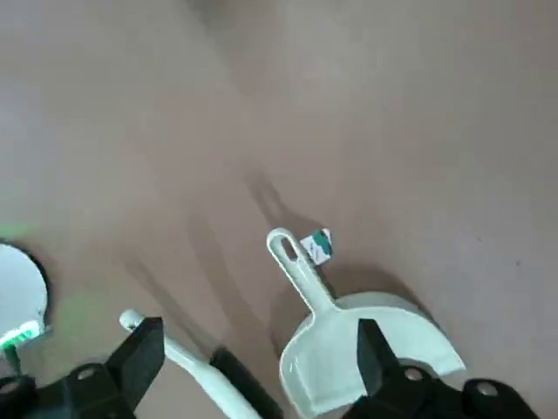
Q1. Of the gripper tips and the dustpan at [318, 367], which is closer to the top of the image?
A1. the gripper tips

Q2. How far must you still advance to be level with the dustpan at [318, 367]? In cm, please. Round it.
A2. 31 cm

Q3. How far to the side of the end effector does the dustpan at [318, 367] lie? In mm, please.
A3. 58 mm to the right

